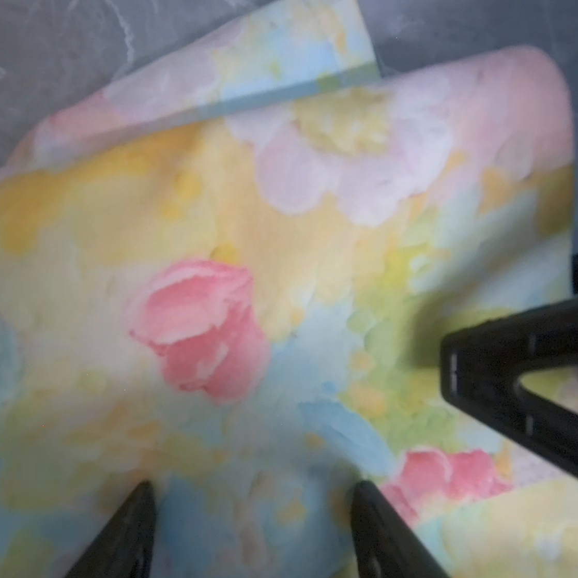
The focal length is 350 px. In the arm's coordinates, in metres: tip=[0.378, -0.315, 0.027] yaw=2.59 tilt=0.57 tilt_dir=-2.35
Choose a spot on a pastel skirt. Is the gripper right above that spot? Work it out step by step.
Pastel skirt: at (202, 323)
Where the gripper would land: (258, 501)
Gap right in the image ≈ -0.015 m
Gap up in the image ≈ 0.046 m
Image right, in the arm's axes = (cos(yaw), sin(yaw)) = (cos(2.59), sin(2.59)) = (-0.852, 0.524)
Image up, in the arm's axes = (-sin(yaw), cos(yaw)) = (-0.524, -0.852)
Move = gap right · image right + gap up · image up = -0.015 · (-0.852, 0.524) + 0.046 · (-0.524, -0.852) = (-0.011, -0.047) m
Goal = tip + move = (0.378, -0.315) + (-0.011, -0.047) = (0.367, -0.362) m
Length of the move = √((-0.011)² + (-0.047)²) = 0.048 m
Lined up (within 0.02 m)? 0.048 ≥ 0.02, so no
